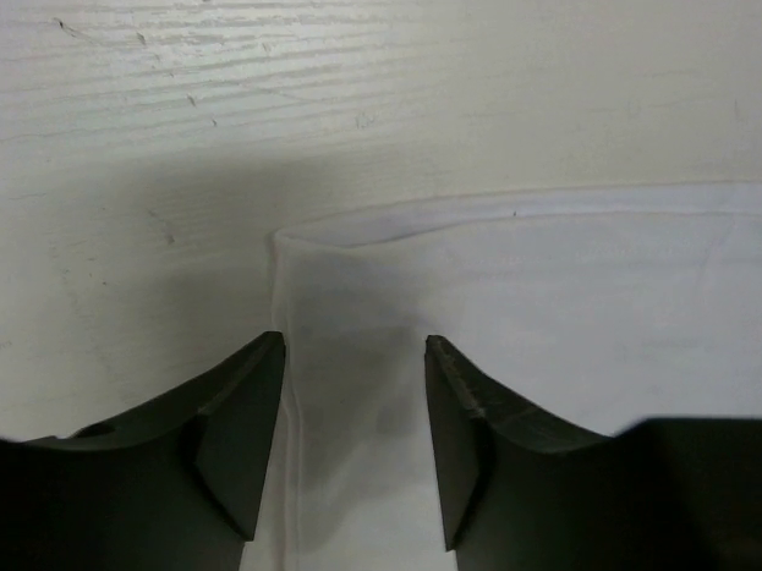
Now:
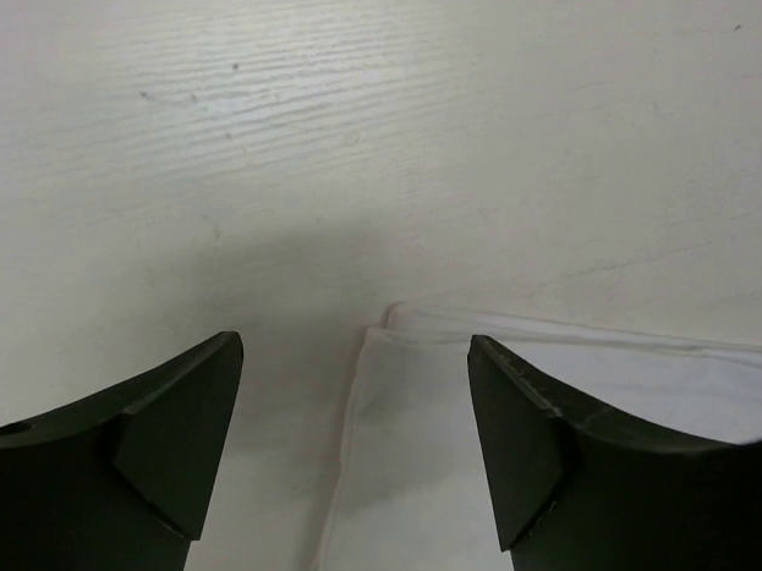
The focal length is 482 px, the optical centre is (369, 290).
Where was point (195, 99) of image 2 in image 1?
[143, 41]
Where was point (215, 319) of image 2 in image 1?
[166, 351]
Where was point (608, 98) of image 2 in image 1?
[687, 92]
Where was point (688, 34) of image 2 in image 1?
out of view
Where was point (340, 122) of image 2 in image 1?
[352, 94]
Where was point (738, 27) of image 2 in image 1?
out of view
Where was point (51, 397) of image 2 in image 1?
out of view
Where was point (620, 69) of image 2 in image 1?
[708, 55]
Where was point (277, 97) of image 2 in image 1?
[266, 49]
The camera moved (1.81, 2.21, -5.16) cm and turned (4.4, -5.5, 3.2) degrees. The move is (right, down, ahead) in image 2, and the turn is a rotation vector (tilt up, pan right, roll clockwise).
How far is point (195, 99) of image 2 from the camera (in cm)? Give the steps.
Same point in image 1: (143, 41)
Lens distortion: small
Without the rotation = (143, 41) rotated by (-4.4, 5.5, -3.2) degrees = (192, 105)
Disparity in y = 105 − 99 = 6 px, too small to triangulate
Depth by eye ≈ 18.7 cm
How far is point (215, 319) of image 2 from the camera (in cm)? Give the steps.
Same point in image 1: (166, 351)
Lens distortion: small
Without the rotation = (166, 351) rotated by (-4.4, 5.5, -3.2) degrees = (221, 396)
Disparity in y = 396 − 319 = 77 px
Pixels from centre = 396 − 290 = 106 px
Depth = (focal length × move down − pixels from centre × move ahead) ÷ disparity = (482 × 2.21 − 106 × (-5.16)) ÷ 77 = (1065.22 − (-546.96)) ÷ 77 = 1612.18 ÷ 77 = 20.9 cm
